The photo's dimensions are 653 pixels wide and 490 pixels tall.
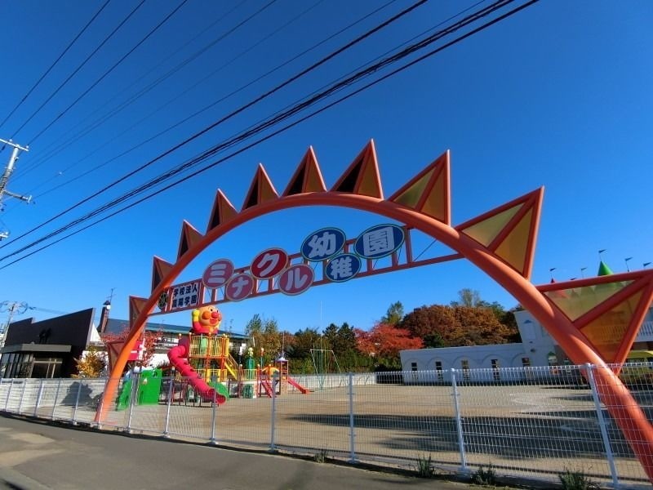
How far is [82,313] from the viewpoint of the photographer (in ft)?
92.2

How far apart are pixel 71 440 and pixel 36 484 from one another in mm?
4777

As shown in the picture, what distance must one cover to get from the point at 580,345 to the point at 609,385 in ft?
2.53

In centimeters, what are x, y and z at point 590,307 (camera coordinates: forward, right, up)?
(687, 472, -112)

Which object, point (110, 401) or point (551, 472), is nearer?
point (551, 472)

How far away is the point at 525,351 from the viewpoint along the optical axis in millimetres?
35281

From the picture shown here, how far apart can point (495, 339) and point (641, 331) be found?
24655 millimetres

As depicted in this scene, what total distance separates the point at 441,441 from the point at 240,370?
18900 mm

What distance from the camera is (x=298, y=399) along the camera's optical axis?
370 inches

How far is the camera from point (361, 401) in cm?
796

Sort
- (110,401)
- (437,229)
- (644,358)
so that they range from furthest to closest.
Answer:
(644,358) > (110,401) > (437,229)

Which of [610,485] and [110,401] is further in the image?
[110,401]

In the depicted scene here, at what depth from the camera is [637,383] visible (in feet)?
20.3

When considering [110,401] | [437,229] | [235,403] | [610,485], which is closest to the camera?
[610,485]

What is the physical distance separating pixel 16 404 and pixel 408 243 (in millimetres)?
19079

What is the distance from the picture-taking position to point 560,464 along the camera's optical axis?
6.43 metres

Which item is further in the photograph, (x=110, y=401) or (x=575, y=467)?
(x=110, y=401)

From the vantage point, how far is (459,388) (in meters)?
6.70

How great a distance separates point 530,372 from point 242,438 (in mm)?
6907

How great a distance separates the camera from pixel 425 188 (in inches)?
354

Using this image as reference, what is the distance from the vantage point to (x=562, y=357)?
107 feet

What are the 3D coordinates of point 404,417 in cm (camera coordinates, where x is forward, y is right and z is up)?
(1223, 248, -550)

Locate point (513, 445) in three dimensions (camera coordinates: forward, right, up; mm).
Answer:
(6371, 3094, -3324)
